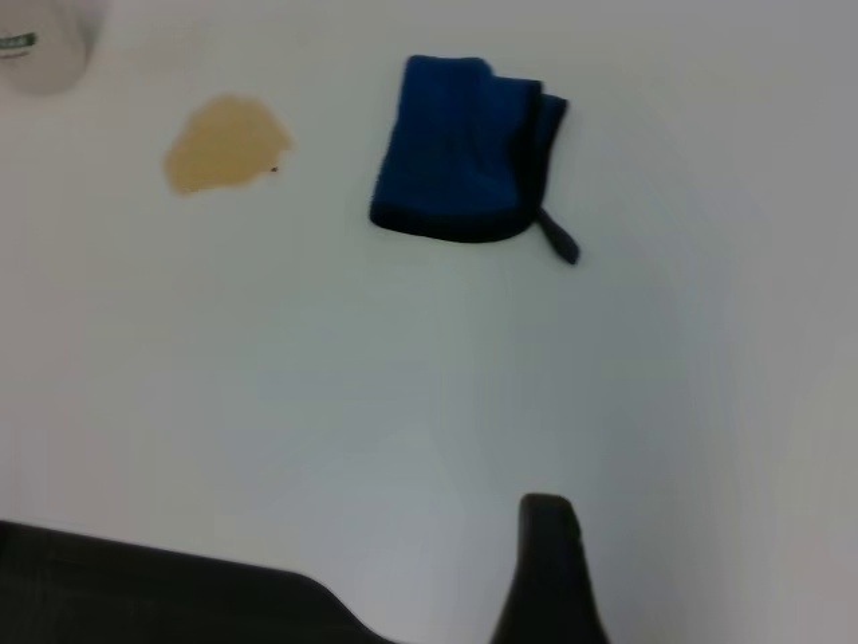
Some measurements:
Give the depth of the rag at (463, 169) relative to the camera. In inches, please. 20.2 in
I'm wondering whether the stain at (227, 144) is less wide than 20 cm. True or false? true
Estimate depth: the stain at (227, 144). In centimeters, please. 53.8 cm
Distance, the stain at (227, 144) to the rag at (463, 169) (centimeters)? 15.7 cm
